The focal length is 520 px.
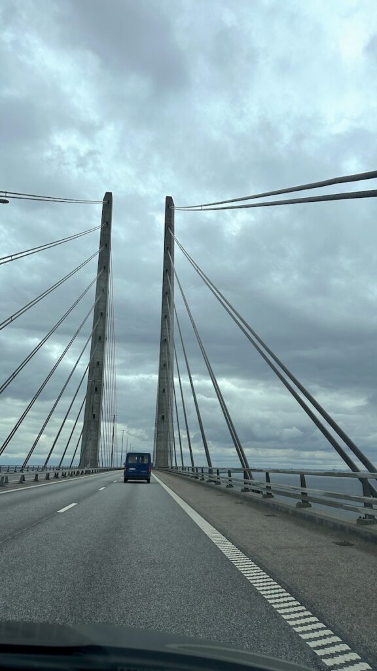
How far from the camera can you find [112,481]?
30750mm

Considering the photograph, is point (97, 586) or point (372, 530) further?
point (372, 530)

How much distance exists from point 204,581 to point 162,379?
152ft

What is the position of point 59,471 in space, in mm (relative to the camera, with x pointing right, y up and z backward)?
(-8201, -8660, -33125)

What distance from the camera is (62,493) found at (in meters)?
17.4

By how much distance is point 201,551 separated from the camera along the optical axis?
6988mm

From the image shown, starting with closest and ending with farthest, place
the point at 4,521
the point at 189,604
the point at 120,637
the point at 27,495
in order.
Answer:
the point at 120,637, the point at 189,604, the point at 4,521, the point at 27,495

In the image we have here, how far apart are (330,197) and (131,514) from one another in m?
8.07

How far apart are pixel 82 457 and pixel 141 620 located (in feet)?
154

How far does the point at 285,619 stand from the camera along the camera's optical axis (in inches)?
159

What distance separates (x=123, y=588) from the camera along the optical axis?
489cm

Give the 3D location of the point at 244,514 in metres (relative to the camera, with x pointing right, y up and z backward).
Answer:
(1.26, -4.03, -11.74)

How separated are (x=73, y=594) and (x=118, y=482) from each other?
990 inches

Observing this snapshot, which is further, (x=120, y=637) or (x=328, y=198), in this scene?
(x=328, y=198)

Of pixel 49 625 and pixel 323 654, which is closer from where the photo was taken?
pixel 49 625

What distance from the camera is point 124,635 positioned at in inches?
94.4

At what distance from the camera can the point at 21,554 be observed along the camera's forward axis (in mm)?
6449

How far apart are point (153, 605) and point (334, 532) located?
5440 mm

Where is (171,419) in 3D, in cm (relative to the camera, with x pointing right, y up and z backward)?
(-173, -840, -5188)

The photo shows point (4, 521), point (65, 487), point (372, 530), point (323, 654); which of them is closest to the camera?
point (323, 654)

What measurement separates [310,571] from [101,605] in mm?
2515

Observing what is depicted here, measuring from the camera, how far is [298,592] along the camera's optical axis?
4.82 meters

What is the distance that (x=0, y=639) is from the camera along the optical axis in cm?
227
